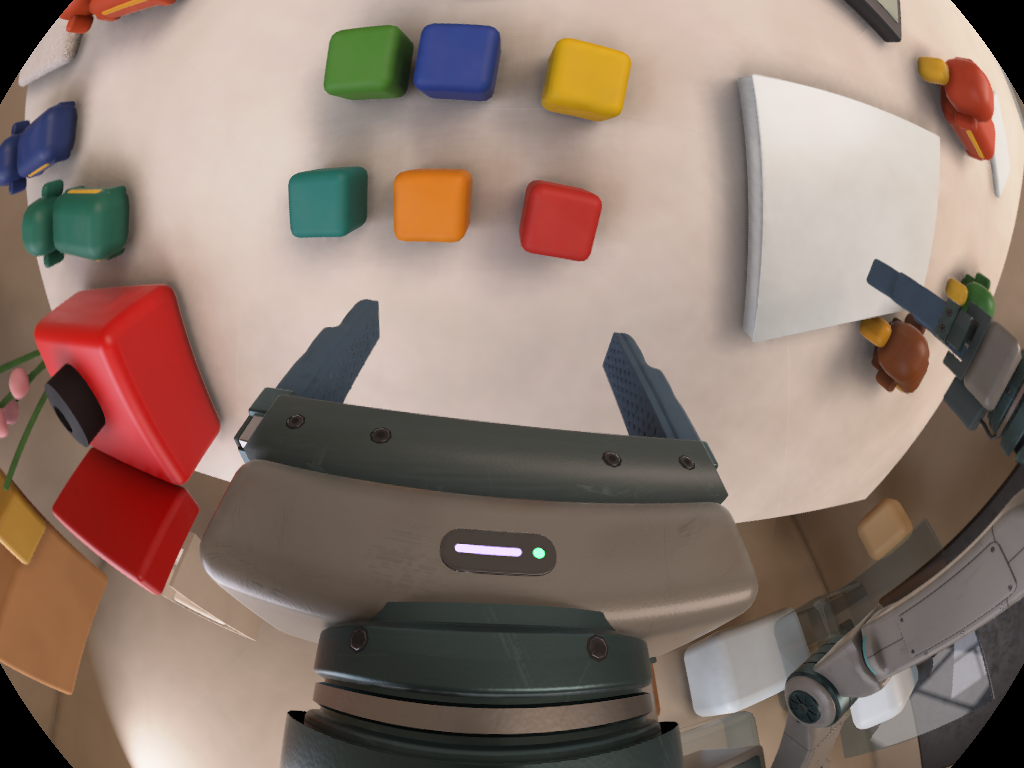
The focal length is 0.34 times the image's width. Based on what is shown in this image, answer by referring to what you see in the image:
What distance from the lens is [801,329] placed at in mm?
267

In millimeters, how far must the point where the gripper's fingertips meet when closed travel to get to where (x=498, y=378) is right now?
171

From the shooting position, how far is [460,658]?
3.2cm

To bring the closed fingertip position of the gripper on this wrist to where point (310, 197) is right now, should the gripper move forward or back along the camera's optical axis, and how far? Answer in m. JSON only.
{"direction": "forward", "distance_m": 0.020}

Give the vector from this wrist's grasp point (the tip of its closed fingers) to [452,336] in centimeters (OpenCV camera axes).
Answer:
(-4.4, -1.8, 14.2)

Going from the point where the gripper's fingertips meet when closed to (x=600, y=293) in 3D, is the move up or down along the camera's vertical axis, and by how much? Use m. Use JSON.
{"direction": "up", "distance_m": 0.052}

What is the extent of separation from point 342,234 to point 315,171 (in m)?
0.05

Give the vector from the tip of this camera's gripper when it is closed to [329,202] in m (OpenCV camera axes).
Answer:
(-0.110, -0.094, 0.024)

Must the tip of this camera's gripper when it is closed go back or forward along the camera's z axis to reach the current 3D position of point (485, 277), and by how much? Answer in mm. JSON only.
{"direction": "forward", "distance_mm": 110}

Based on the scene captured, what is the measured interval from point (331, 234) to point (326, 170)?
0.147 ft

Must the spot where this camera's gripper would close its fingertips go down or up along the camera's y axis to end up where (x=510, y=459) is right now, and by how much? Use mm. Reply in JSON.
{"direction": "down", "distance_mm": 39}

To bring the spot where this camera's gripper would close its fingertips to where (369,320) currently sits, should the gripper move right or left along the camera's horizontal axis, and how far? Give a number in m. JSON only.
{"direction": "left", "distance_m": 0.053}

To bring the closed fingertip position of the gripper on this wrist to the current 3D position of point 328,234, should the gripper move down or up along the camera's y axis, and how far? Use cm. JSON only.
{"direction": "up", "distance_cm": 7.7}

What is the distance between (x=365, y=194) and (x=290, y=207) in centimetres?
5.7

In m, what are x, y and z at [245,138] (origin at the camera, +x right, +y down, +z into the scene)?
(-0.220, -0.203, 0.179)

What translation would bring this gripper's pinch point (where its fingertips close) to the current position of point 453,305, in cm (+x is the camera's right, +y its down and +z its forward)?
(-4.1, -4.2, 12.4)

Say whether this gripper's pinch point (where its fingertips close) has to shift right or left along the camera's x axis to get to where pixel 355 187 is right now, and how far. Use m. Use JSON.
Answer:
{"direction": "left", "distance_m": 0.098}

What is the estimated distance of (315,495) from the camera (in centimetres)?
5.4

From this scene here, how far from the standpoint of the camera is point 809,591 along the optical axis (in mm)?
1378

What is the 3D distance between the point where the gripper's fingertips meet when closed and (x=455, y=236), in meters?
0.09
